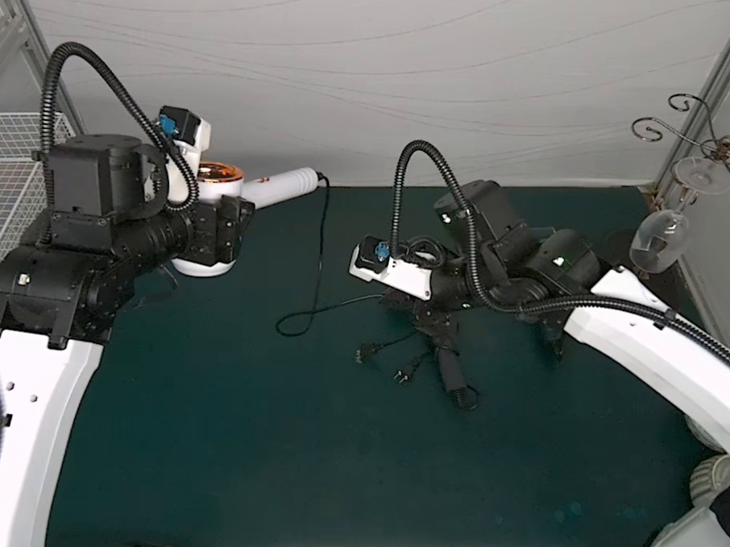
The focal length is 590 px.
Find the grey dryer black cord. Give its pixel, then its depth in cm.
(404, 377), 95.5 cm
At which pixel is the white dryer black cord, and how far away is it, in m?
(277, 468), 0.860 m
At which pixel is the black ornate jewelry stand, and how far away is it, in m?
(717, 166), 0.852 m
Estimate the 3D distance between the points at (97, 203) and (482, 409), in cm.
67.4
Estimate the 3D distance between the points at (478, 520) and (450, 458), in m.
0.106
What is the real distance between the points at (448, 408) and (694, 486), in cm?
35.2
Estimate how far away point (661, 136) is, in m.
0.854
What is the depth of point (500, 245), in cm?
55.7
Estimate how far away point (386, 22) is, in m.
1.004
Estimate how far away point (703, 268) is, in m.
1.157
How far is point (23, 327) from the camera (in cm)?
40.9
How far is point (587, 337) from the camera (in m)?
0.508
